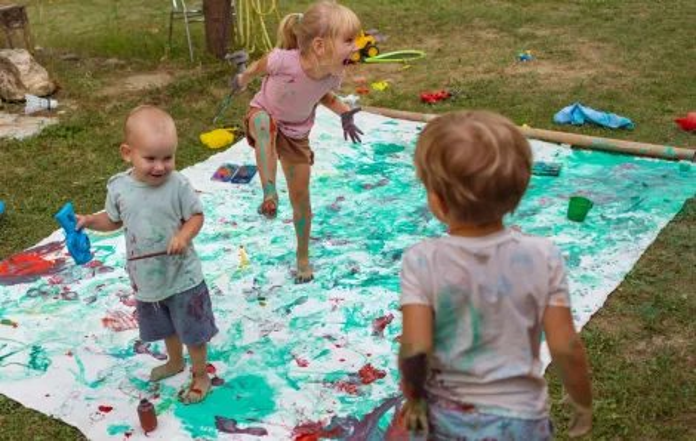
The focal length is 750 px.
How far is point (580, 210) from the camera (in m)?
4.832
